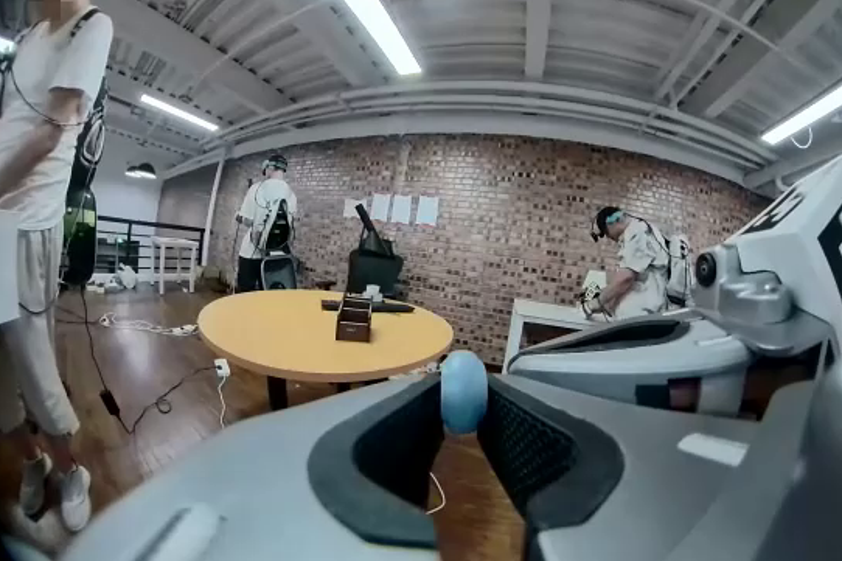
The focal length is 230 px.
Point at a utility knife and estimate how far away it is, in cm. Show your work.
Pixel: (462, 389)
Endpoints: (441, 392), (487, 392)
Size in pixels = 487 - 441 = 46 px
Real size ≈ 1.9 cm
Depth = focal length · real size / size in pixels = 230 · 1.9 / 46 = 9.5 cm
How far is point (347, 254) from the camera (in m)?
2.54
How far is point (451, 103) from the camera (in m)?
2.06
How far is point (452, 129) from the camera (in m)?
2.32
